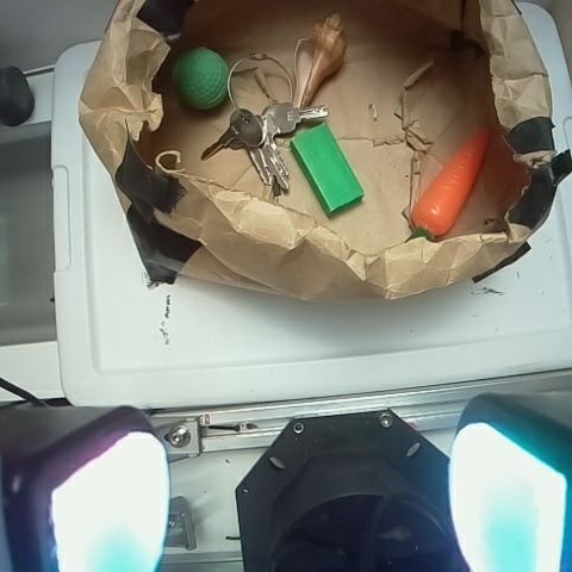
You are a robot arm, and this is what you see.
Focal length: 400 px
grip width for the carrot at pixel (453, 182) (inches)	0.9
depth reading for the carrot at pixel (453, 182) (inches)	10.7
